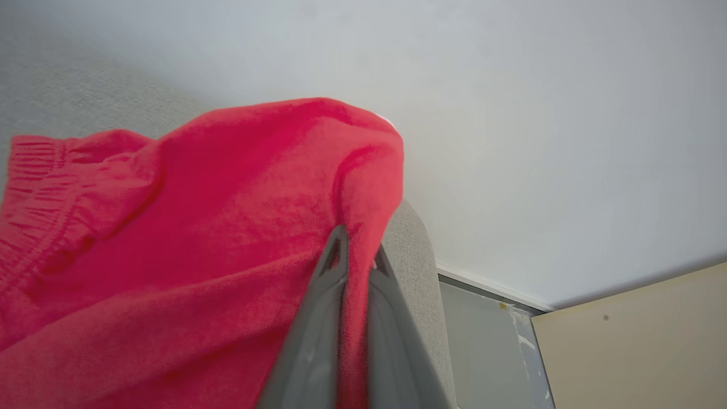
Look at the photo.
<question>I need the depth offset of pixel column 632, row 263 relative to pixel column 424, row 114, please. Answer in centimeters. Format: JSON</question>
<answer>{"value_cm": 29.1}</answer>
<question>Guess how far pixel column 603, row 130 is from the lens. Answer in centimeters. Format: JSON</question>
<answer>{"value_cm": 40.2}</answer>
<question>Give me the direct distance from pixel column 532, row 182 to pixel column 424, row 114. Answer in centimeters. Format: JSON</question>
<answer>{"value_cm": 24.0}</answer>
<question>How far into the scene is pixel column 598, row 135, counting from the camera, in centimeters? Format: JSON</question>
<answer>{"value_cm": 40.9}</answer>
<question>checking depth order, pixel column 532, row 182 or pixel column 390, row 104 nearer the camera? Format: JSON</question>
<answer>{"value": "pixel column 390, row 104"}</answer>
<question>Taking depth into account, what's the distance between pixel column 598, row 135 and pixel column 632, row 263, in centimeters? Format: JSON</question>
<answer>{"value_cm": 50.4}</answer>
<question>How far would I have to move to get from pixel column 603, row 130 to pixel column 424, row 167 in a straight line, in centimeters? Format: JSON</question>
<answer>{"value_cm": 26.0}</answer>
